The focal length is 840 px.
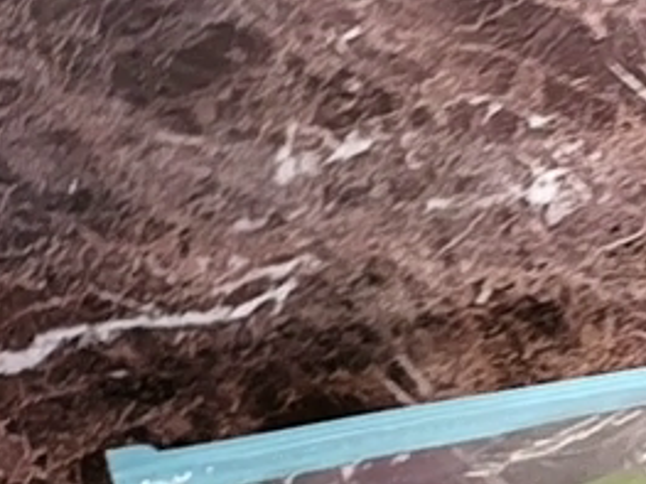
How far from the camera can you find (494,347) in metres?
0.319

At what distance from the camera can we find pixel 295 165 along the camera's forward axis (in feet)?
1.054

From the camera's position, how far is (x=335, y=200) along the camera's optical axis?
1.054ft

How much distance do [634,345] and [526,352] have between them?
5.7cm

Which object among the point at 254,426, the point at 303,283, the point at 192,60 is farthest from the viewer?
the point at 192,60

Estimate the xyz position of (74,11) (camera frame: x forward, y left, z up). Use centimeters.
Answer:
(31.6, 9.8, 9.2)

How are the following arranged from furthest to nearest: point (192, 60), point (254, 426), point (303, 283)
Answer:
point (192, 60), point (303, 283), point (254, 426)

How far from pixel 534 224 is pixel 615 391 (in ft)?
0.344

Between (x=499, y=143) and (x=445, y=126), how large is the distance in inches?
1.03

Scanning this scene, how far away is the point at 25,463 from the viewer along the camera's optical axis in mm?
249

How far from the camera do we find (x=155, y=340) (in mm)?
279

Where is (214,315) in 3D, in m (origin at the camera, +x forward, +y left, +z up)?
(0.289, 0.037, -0.025)

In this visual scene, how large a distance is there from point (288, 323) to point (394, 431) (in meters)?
0.071

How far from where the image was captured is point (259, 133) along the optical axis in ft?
1.054

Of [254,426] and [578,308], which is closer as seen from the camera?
[254,426]

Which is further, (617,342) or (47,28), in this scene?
(617,342)

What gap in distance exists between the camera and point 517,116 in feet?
1.205

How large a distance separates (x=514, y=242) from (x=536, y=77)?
89 mm

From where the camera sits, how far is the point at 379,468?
234mm

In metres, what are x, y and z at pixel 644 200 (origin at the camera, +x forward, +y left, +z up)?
(0.376, -0.151, 0.019)

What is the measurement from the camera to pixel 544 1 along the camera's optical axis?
40.4cm

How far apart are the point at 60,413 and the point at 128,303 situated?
45 millimetres

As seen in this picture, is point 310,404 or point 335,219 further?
point 335,219
